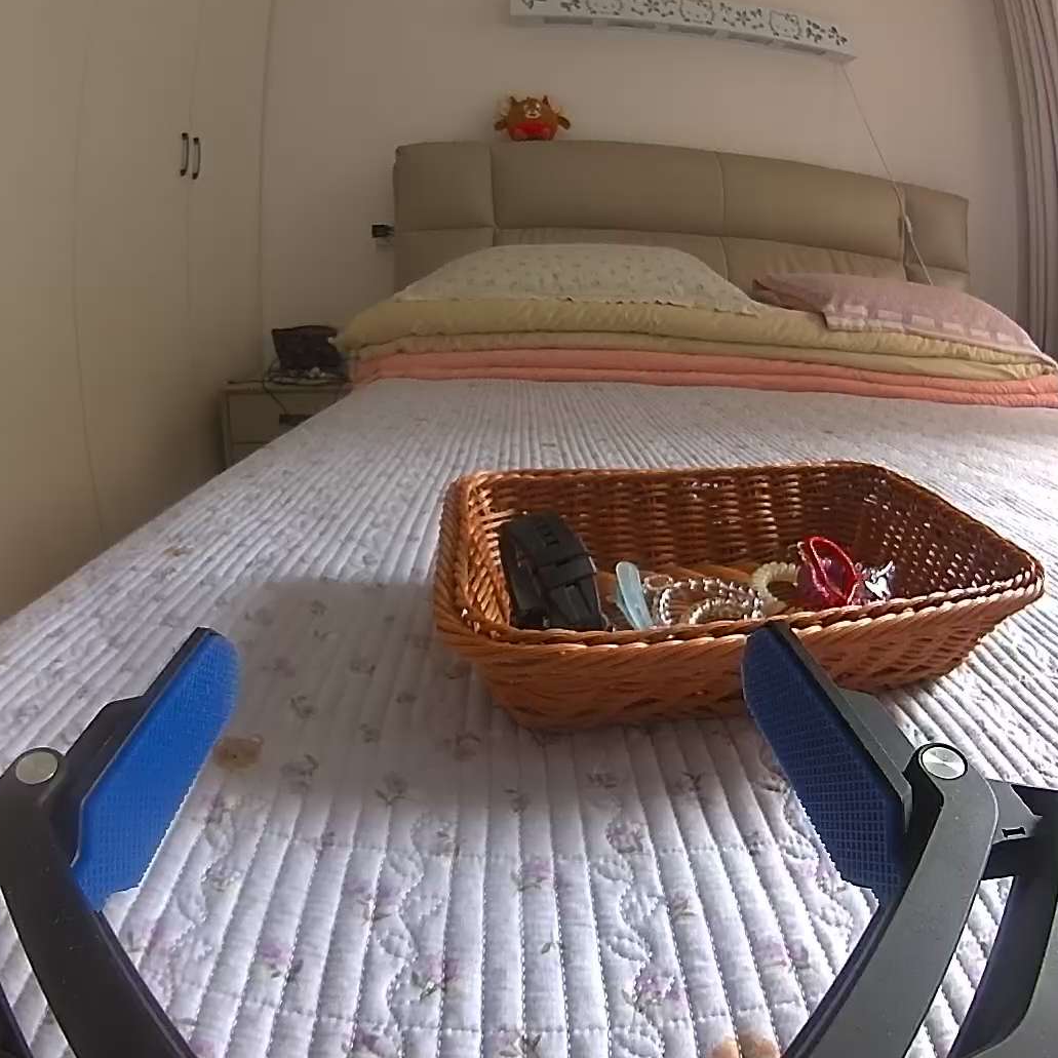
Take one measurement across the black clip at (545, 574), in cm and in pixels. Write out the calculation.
Real size ≈ 3.8 cm
Edges: (506, 583), (594, 565)
Size in the image = √((594 - 506)² + (583 - 565)²) = 90 px
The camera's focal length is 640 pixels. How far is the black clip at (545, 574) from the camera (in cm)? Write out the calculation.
Distance from the camera = focal length × real size / size in the image = 640 × 3.8 / 90 = 27.0 cm
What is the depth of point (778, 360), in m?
1.185
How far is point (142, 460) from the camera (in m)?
1.388
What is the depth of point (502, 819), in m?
0.195
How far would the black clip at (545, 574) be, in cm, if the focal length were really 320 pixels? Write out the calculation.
Distance from the camera = focal length × real size / size in the image = 320 × 3.8 / 90 = 13.5 cm
